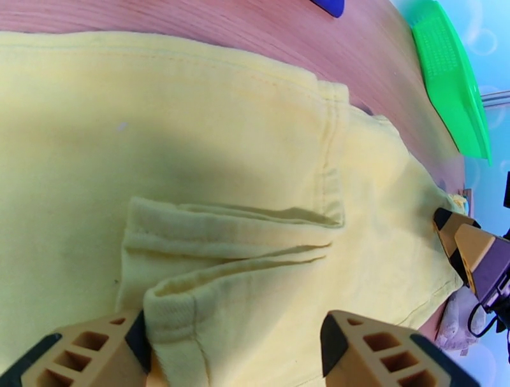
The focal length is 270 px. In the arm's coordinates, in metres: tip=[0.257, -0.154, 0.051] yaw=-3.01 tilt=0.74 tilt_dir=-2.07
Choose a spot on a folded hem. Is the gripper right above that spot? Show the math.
Folded hem: at (172, 305)
Spot straight below the gripper: (225, 314)
Error right in the image ≈ -0.023 m
Error up in the image ≈ 0.008 m
Image right, in the arm's axes = (cos(yaw), sin(yaw)) = (cos(-3.01), sin(-3.01)) = (-0.991, -0.131)
Image up, in the arm's axes = (-sin(yaw), cos(yaw)) = (0.131, -0.991)
Move = error right × image right + error up × image up = -0.023 × (-0.991, -0.131) + 0.008 × (0.131, -0.991) = (0.024, -0.005) m
Target = tip + move = (0.257, -0.154) + (0.024, -0.005) = (0.281, -0.159) m
Length of the move = √(0.024² + (-0.005)²) = 0.025 m
Lined up (within 0.02 m)? 0.025 ≥ 0.02, so no
